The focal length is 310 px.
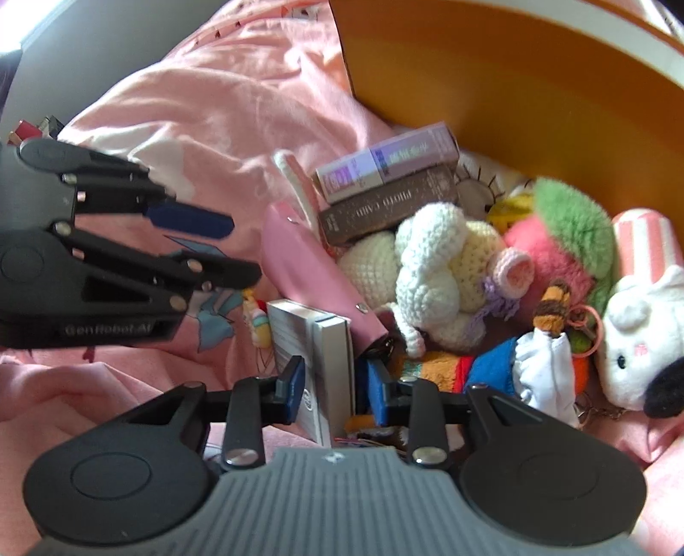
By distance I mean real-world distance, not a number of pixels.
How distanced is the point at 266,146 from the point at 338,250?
0.13 m

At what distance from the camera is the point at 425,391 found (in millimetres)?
92

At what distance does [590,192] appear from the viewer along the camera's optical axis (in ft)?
0.51

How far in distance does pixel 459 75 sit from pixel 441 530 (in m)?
0.22

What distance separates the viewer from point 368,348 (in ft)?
0.53

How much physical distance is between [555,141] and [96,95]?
53.39 inches

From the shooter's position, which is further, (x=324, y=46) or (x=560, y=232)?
(x=324, y=46)

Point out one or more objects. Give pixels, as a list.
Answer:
- keyring (582, 325)

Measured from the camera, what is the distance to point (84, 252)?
95mm

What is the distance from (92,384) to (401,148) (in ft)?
0.85

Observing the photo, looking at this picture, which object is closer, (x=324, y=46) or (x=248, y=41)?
(x=324, y=46)

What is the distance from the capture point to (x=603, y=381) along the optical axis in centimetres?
12.6

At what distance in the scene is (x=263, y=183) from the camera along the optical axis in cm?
24.9

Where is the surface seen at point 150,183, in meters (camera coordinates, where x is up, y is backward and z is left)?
(0.058, -0.150, 0.103)

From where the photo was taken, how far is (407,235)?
0.18 metres

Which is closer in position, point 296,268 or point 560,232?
point 560,232

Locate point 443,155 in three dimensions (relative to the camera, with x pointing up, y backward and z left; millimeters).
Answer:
(80, -174, -65)

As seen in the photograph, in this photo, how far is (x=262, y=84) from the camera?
0.26m
